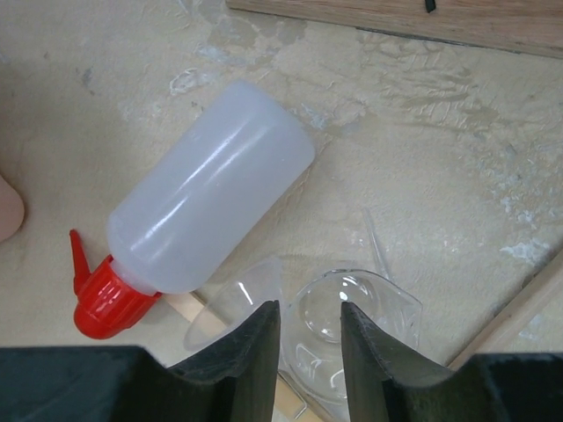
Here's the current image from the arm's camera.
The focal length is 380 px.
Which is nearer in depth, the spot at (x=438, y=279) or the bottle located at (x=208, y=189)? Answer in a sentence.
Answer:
Depth-wise, of the spot at (x=438, y=279) and the bottle located at (x=208, y=189), the nearer is the bottle located at (x=208, y=189).
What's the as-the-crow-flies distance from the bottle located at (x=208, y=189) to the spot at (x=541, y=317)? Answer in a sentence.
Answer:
A straight line from the bottle located at (x=208, y=189) to the spot at (x=541, y=317) would be 8.1 inches long.
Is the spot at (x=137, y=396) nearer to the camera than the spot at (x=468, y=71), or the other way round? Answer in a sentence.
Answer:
In the depth comparison of the spot at (x=468, y=71) and the spot at (x=137, y=396), the closer one is the spot at (x=137, y=396).
